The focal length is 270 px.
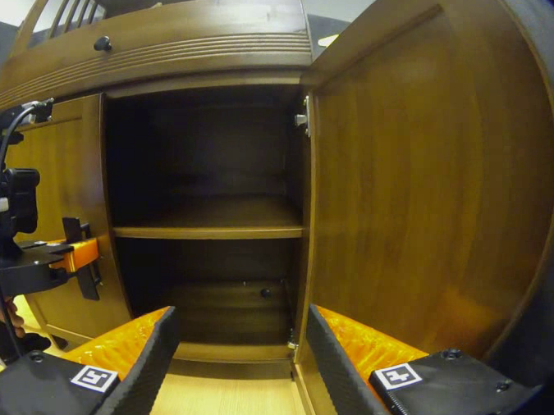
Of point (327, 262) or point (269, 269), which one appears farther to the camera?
point (269, 269)

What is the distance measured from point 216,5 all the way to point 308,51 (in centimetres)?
15.7

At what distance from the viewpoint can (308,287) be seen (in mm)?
346

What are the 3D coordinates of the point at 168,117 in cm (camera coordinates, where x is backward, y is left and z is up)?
(-60.8, 27.9, 26.9)

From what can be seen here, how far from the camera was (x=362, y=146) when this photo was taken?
190 mm

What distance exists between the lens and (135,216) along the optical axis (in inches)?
15.82

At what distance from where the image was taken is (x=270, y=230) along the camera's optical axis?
35.8cm

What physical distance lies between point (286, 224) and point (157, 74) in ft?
0.975

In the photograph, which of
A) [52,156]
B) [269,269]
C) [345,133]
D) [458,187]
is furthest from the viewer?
[269,269]

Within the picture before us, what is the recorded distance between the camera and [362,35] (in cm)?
14.3

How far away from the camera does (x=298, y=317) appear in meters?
0.388

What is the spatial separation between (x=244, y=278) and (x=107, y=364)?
2.378 ft

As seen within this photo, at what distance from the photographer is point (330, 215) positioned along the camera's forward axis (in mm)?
274

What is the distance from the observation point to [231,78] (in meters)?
0.292

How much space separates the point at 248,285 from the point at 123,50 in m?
0.695

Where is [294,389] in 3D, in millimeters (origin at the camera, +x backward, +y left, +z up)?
(-412, -52, -417)

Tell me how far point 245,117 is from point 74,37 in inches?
18.78

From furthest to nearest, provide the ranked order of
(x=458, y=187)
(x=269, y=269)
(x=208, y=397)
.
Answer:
(x=269, y=269) > (x=208, y=397) > (x=458, y=187)

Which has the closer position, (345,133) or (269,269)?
(345,133)

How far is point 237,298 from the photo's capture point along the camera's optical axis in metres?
0.645

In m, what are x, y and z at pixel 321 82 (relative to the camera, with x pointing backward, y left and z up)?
(-0.249, -0.052, 0.150)

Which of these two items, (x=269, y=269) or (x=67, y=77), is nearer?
(x=67, y=77)
